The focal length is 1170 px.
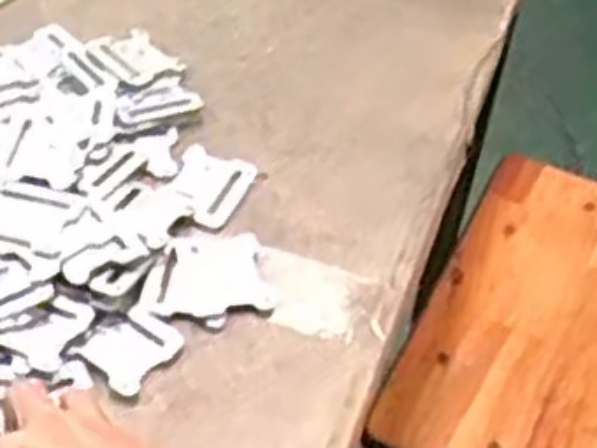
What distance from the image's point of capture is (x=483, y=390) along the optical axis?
2.550 ft

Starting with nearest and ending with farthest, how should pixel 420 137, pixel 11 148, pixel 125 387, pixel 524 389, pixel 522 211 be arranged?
pixel 125 387, pixel 11 148, pixel 420 137, pixel 524 389, pixel 522 211

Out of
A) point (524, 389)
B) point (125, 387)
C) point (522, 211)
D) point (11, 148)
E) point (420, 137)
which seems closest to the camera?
point (125, 387)

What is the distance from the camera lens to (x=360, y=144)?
69.0cm

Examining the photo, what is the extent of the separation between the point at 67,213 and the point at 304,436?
6.52 inches

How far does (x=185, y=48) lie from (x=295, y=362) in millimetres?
248

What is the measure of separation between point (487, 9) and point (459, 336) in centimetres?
22.2

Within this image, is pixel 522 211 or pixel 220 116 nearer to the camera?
pixel 220 116

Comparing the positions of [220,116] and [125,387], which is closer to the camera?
[125,387]

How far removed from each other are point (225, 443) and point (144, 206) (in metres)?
0.14

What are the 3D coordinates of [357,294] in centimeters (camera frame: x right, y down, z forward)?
(3.0, 3.6, 60.9)

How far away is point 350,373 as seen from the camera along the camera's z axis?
22.63 inches

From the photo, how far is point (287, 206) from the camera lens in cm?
65.2

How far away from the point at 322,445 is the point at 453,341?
0.27 metres

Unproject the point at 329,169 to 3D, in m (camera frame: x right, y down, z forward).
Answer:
(0.018, -0.031, 0.672)

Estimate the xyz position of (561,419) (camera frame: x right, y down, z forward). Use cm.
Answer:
(16.8, 12.5, 76.1)

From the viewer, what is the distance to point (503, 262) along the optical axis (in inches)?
33.58

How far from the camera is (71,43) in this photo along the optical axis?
72.1 centimetres

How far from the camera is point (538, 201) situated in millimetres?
895

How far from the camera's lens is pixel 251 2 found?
769 mm

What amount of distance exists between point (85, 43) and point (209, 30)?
0.08 metres

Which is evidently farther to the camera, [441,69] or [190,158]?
[441,69]

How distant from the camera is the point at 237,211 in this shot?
645 millimetres
